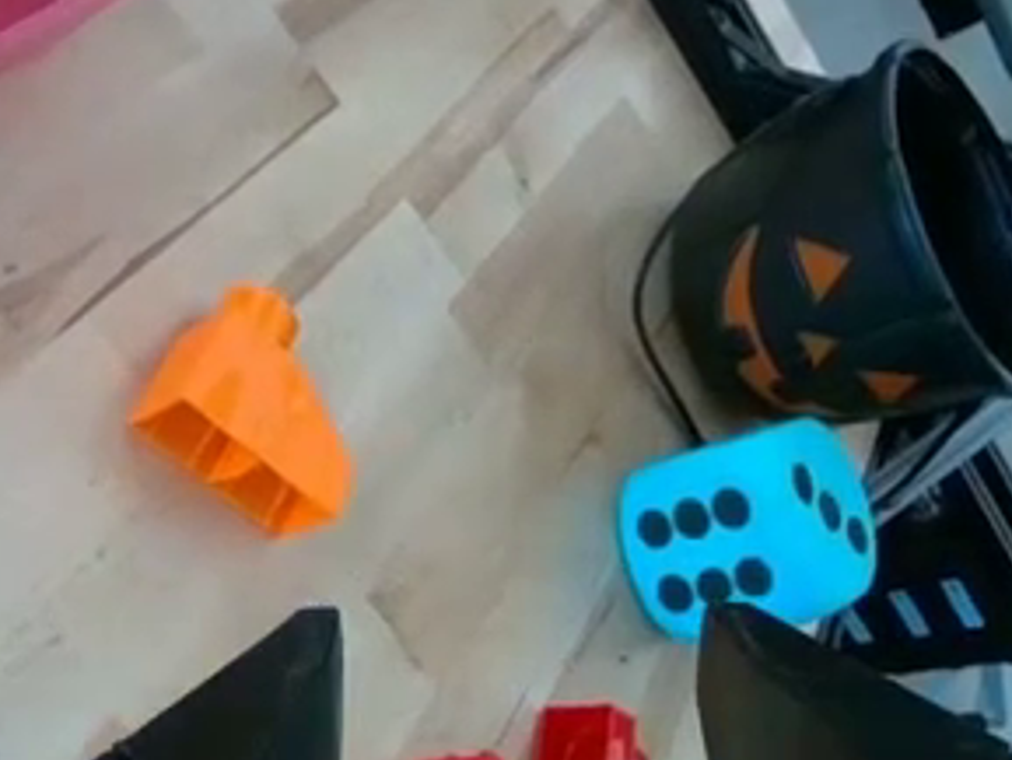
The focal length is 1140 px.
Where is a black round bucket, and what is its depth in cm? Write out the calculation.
Pixel: (859, 281)
Endpoints: (820, 95), (886, 414)
Span in the image = √((886 − 820)² + (414 − 95)²) = 326 px
True span ≈ 15.0 cm
Distance = focal length × true span ÷ span in the image = 1140 × 15.0 ÷ 326 = 52.5 cm
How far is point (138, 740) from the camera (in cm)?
7.7
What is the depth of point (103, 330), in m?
0.343
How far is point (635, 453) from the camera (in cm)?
52.3
